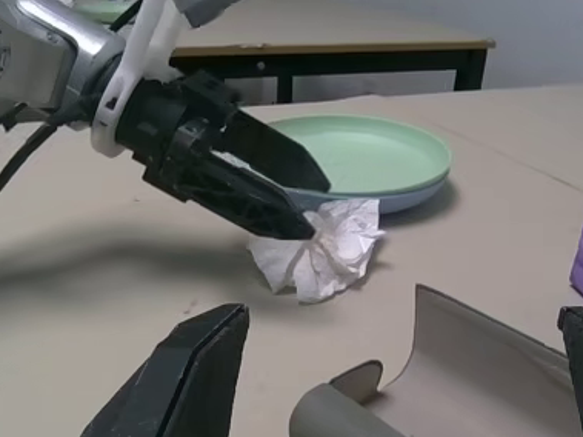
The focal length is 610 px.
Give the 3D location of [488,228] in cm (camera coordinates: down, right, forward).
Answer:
(0.8, 15.8, 47.8)

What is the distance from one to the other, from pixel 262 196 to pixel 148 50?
93 millimetres

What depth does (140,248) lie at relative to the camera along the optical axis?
0.42 metres

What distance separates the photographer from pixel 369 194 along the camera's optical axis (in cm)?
44.8

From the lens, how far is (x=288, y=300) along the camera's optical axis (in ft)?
1.20

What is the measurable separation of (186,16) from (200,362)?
0.26 metres

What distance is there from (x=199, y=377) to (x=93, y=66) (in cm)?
27.5

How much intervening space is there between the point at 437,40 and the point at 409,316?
4.071 ft

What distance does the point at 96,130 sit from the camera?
1.091 feet

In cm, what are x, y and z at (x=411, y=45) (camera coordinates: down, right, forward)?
(-39.6, 27.8, 141.8)

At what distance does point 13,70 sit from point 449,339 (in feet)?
0.83

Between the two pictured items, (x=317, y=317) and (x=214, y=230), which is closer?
(x=317, y=317)

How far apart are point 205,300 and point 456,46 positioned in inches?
51.13

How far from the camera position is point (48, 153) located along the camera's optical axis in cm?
57.4

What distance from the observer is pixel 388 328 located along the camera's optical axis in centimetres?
34.3

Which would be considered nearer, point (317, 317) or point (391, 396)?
point (391, 396)

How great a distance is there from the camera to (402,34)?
5.019 feet

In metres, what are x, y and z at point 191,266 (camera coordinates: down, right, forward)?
(0.031, -0.064, 0.398)

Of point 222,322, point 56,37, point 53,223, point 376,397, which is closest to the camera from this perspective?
point 222,322

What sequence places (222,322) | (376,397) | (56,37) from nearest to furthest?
(222,322), (376,397), (56,37)

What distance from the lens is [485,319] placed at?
0.26 m

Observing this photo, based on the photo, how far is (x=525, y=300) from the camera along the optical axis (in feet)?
1.24
